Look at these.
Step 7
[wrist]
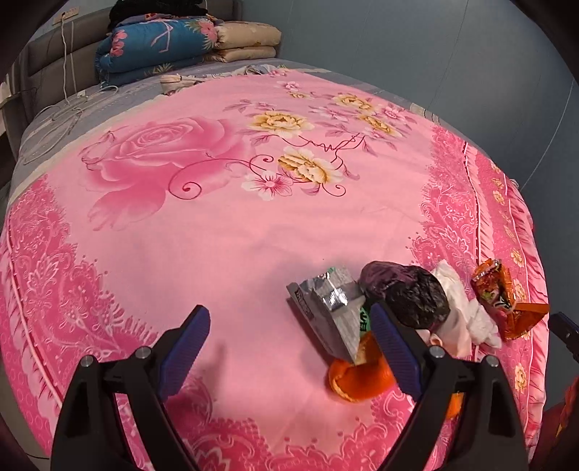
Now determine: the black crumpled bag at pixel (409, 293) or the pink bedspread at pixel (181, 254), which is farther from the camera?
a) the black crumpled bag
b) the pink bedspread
b)
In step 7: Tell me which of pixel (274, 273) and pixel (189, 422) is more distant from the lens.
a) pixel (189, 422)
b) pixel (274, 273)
b)
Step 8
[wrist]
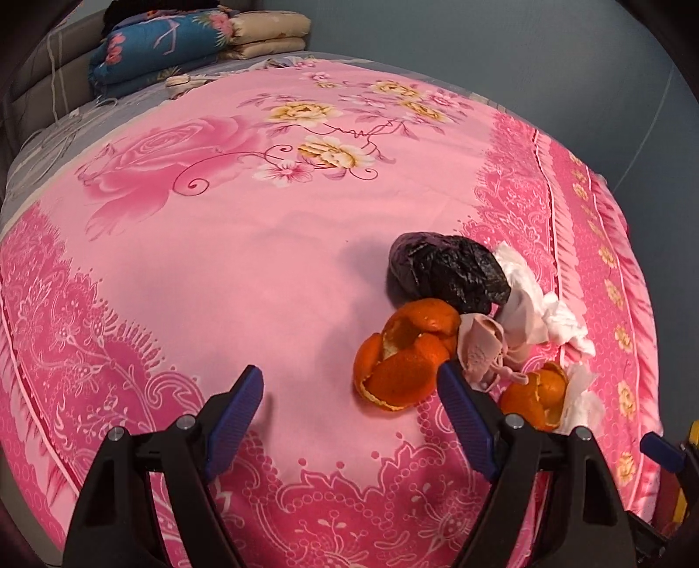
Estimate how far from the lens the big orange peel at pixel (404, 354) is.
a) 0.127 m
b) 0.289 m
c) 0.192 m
a)
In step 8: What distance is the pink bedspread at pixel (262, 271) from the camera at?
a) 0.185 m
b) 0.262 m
a)
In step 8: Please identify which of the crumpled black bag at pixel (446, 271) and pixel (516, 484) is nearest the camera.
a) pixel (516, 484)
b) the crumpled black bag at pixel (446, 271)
a)
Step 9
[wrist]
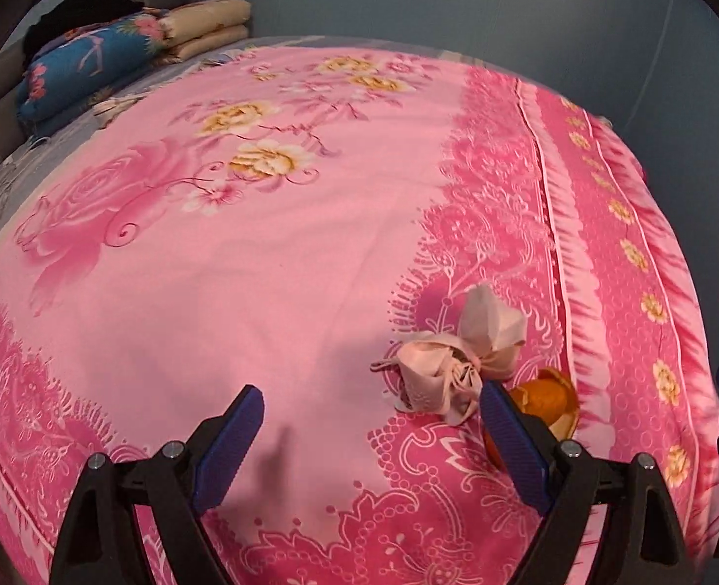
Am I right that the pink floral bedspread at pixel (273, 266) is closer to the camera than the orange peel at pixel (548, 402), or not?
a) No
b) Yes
a)
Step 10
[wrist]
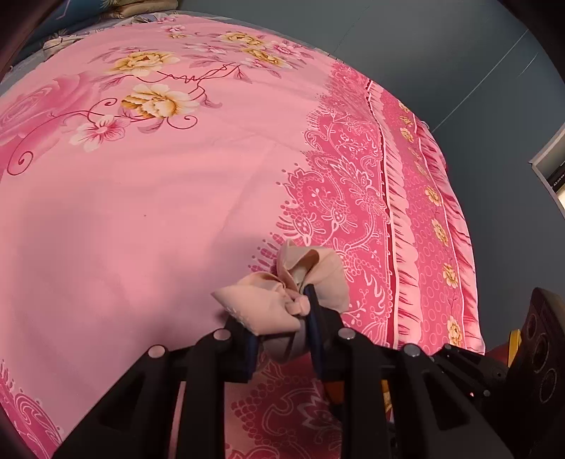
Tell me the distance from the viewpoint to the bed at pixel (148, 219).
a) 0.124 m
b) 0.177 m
a)
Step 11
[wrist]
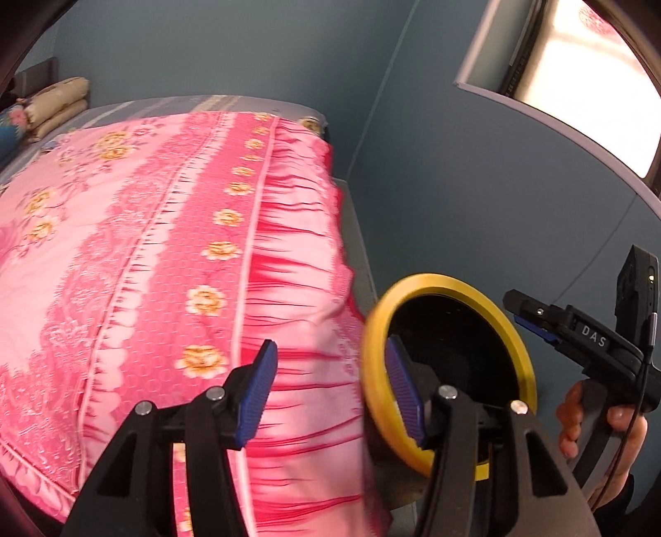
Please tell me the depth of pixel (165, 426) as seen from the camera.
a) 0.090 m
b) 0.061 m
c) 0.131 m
b)
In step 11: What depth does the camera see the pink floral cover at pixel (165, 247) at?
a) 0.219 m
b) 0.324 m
b)
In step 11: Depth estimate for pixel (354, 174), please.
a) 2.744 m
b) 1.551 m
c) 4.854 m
b)
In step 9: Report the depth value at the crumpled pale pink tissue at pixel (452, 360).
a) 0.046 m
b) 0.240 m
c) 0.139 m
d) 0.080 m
c)
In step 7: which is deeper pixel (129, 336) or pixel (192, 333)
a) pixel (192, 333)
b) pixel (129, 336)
b)
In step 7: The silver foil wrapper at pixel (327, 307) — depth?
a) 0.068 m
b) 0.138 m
b)
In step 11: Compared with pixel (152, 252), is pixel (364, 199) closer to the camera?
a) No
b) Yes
a)
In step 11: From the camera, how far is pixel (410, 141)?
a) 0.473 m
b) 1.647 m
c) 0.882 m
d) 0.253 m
c)
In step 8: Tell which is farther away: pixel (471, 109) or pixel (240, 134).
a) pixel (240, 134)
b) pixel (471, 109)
b)
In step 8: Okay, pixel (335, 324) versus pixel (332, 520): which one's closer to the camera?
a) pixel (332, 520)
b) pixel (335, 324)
a)
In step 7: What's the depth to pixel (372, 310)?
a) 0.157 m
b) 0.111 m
b)
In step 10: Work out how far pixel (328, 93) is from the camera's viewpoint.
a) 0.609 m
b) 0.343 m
b)
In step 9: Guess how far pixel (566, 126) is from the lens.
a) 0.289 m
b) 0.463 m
b)
